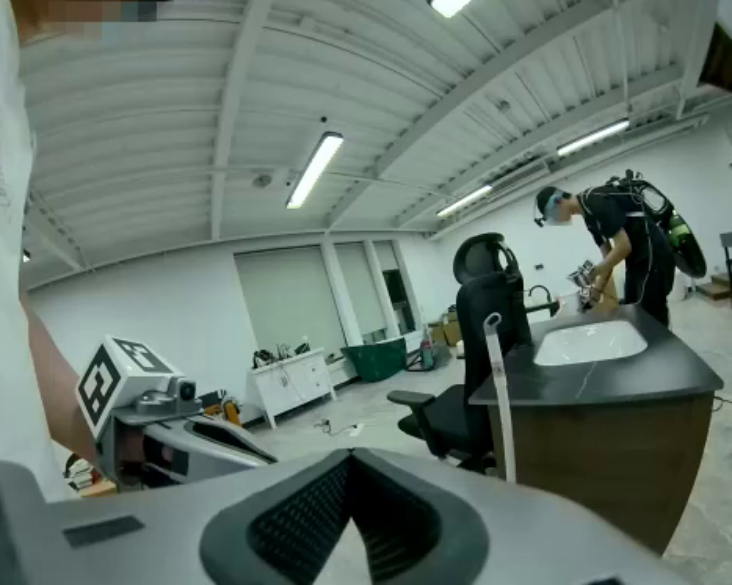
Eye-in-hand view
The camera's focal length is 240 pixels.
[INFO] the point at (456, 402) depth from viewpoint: 103.6 cm
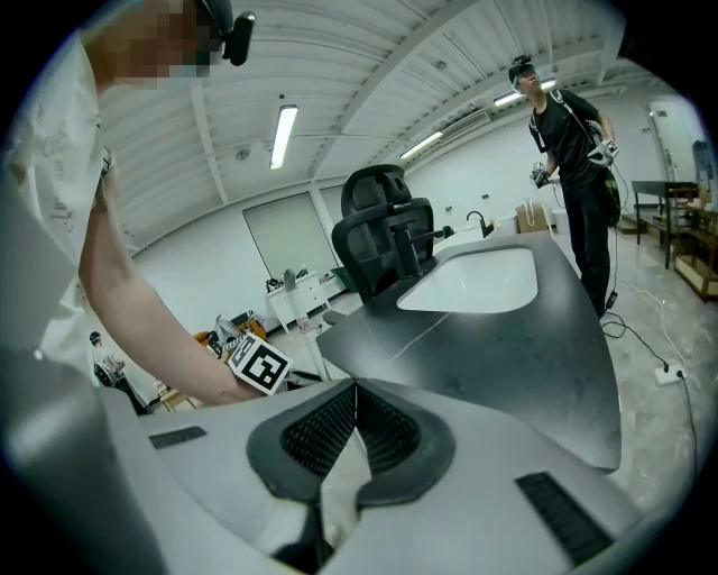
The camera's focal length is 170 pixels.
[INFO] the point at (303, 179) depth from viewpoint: 319.1 cm
